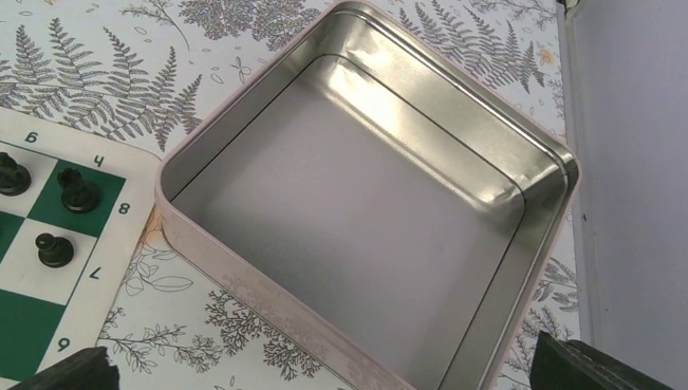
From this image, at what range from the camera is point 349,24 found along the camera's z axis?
0.30 metres

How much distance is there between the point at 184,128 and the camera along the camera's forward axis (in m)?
0.27

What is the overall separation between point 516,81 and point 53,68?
33.5 cm

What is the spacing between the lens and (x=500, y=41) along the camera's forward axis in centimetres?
39.5

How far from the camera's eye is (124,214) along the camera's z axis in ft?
0.79

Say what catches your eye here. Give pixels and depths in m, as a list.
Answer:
- empty silver tin (372, 217): 0.288 m

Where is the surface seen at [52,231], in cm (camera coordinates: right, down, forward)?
(-15.1, 1.9, 22.6)

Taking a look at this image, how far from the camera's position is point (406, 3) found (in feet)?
1.25

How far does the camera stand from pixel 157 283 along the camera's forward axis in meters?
0.23

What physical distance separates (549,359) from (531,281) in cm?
16.2

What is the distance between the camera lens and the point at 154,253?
0.782ft

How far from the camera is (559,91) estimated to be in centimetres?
39.0

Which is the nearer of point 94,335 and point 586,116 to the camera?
point 94,335

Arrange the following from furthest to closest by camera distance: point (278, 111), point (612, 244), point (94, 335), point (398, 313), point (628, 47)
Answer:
point (628, 47)
point (612, 244)
point (278, 111)
point (398, 313)
point (94, 335)

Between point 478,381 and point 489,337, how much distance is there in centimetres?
2.8

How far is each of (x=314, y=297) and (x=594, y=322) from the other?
22.3 centimetres

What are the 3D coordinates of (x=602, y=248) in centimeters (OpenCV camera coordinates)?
(20.3, 4.2, 36.1)

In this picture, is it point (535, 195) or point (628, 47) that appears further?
point (628, 47)
